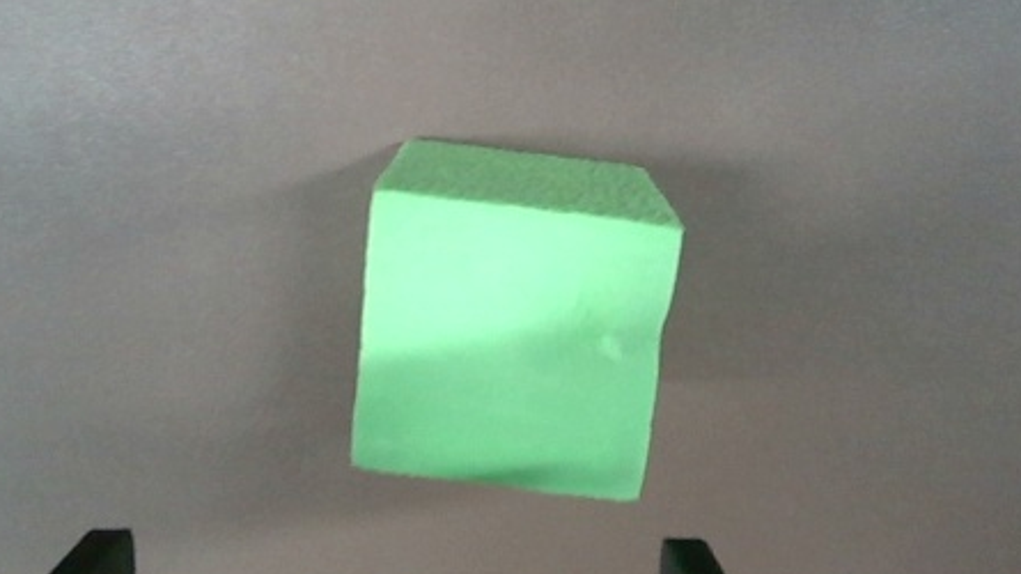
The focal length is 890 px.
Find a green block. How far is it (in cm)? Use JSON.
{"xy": [521, 269], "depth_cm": 17.3}
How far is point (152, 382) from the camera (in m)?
0.249
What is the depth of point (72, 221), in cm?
23.8
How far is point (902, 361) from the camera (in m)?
0.235
